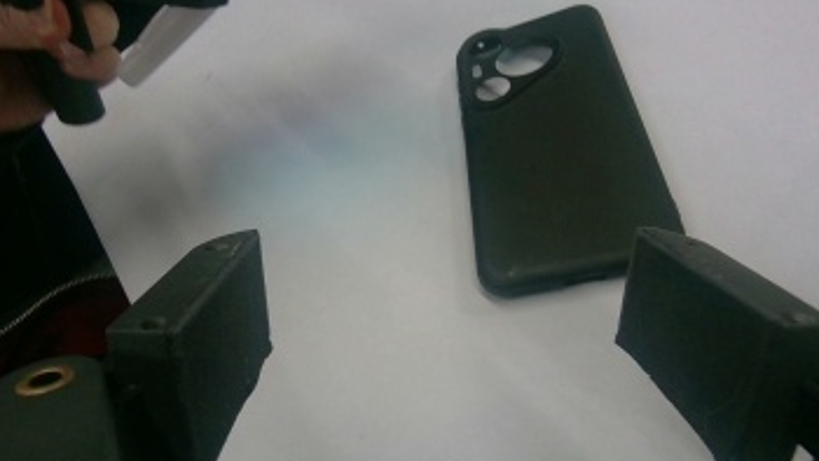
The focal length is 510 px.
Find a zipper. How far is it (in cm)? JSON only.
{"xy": [57, 291], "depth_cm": 31.1}
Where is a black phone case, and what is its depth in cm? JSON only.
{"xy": [565, 181], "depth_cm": 21.0}
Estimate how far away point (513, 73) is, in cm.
26.2
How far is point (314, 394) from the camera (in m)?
0.212
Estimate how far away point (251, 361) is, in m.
0.092
